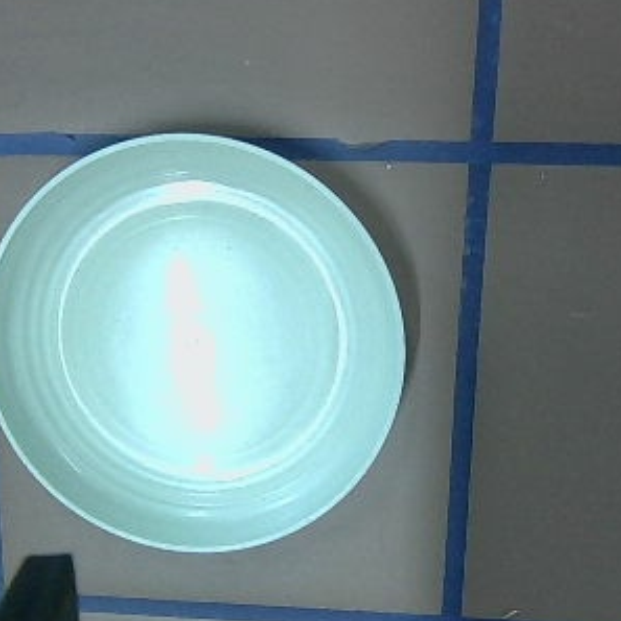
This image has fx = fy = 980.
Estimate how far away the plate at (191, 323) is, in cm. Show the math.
Actual span: about 19.7 cm
Edge pixels: (193, 134), (193, 550)
Span in pixels = 550 - 134 = 416 px
Depth = focal length * actual span / span in pixels = 980 * 19.7 / 416 = 46.4 cm
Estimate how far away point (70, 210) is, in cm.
44.4
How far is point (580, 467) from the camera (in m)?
0.471
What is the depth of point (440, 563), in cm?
49.0
